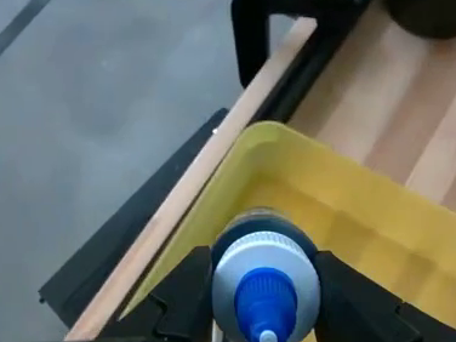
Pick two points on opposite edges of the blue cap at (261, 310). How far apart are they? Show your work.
Actual span: about 1.3 cm
Opposite edges: (235, 310), (296, 310)
Span in pixels = 296 - 235 = 61 px
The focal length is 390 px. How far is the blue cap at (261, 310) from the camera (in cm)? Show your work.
Distance from the camera = focal length * actual span / span in pixels = 390 * 1.3 / 61 = 8.3 cm
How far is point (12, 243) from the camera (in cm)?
119.6
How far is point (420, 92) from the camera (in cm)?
30.1
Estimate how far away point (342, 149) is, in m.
0.294
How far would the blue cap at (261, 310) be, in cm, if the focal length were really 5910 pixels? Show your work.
Distance from the camera = focal length * actual span / span in pixels = 5910 * 1.3 / 61 = 126.0 cm
